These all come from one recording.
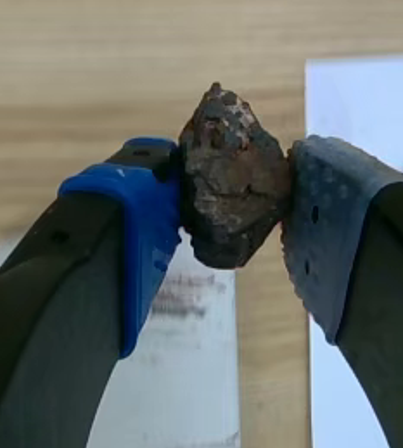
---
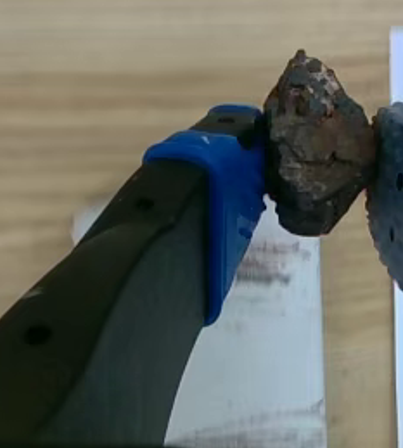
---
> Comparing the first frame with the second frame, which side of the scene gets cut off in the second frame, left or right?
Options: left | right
right
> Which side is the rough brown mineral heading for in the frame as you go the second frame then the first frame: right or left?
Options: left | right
left
